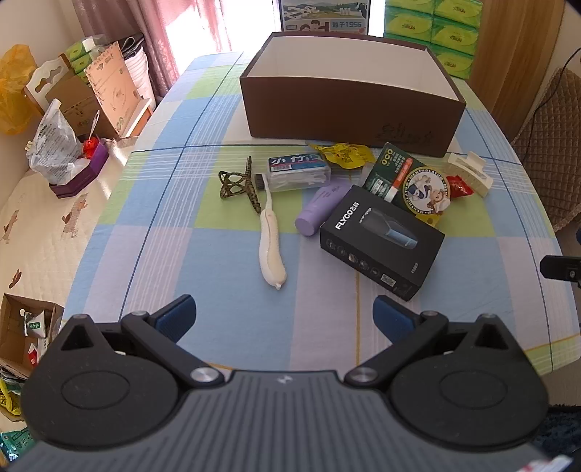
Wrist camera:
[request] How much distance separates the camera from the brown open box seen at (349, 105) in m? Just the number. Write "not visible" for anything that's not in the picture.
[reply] 0.366
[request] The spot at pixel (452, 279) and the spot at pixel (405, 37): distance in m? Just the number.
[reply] 0.634
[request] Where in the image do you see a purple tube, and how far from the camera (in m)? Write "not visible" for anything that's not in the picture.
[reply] (321, 209), 0.332m
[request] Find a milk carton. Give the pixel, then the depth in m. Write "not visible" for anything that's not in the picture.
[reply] not visible
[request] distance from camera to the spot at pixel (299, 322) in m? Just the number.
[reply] 0.286
